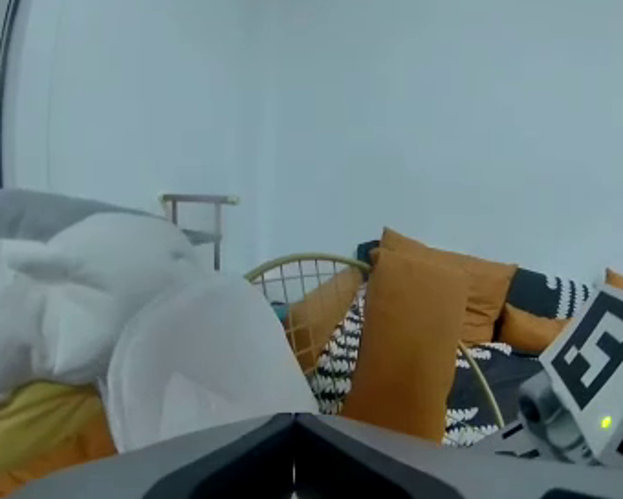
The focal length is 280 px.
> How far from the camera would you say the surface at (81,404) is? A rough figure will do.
The surface at (81,404) is at a depth of 28cm.
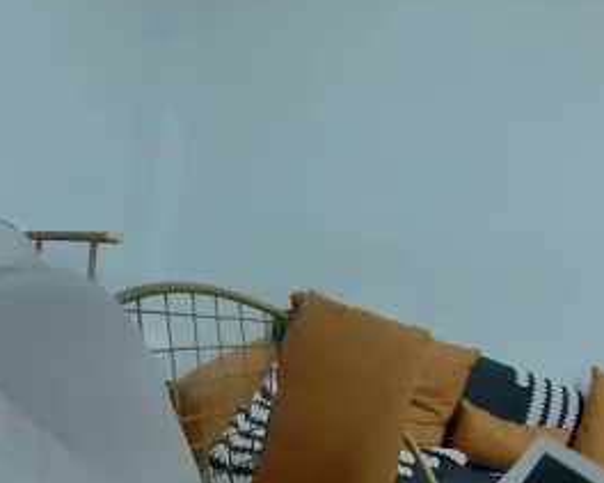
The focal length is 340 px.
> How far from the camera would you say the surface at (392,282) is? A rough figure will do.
The surface at (392,282) is at a depth of 127cm.
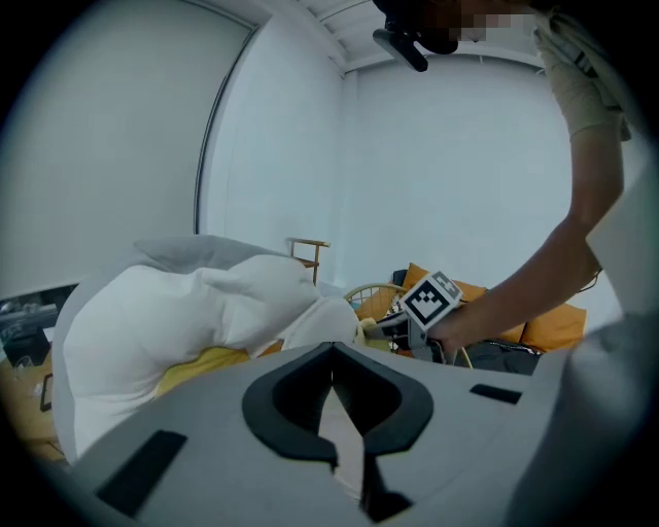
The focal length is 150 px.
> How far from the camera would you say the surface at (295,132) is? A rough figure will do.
The surface at (295,132) is at a depth of 94cm.
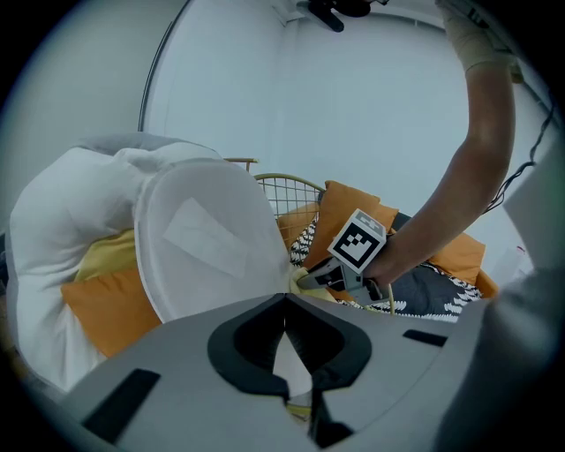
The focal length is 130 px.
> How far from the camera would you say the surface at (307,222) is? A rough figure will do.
The surface at (307,222) is at a depth of 92cm.
